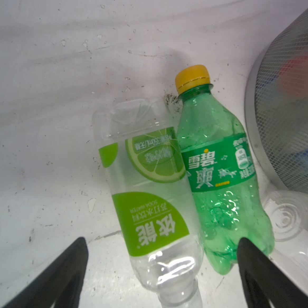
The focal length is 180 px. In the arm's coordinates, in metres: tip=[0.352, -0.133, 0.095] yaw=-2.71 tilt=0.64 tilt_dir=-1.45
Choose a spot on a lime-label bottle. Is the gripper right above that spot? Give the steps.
Lime-label bottle: pixel (148, 200)
Spot straight below the gripper: (154, 234)
Offset right in the picture ≈ -0.003 m
Offset up in the picture ≈ 0.021 m
Picture right, in the arm's axes = (cos(yaw), sin(yaw)) = (cos(-2.71), sin(-2.71)) = (-0.908, -0.418)
Picture up, in the arm's axes = (-sin(yaw), cos(yaw)) = (0.418, -0.908)
Move = offset right × picture right + offset up × picture up = -0.003 × (-0.908, -0.418) + 0.021 × (0.418, -0.908) = (0.012, -0.018) m
New position = tip + move = (0.352, -0.133) + (0.012, -0.018) = (0.364, -0.151) m
Length of the move = √(0.012² + (-0.018)²) = 0.022 m
Lined up (within 0.02 m)? 0.022 ≥ 0.02, so no
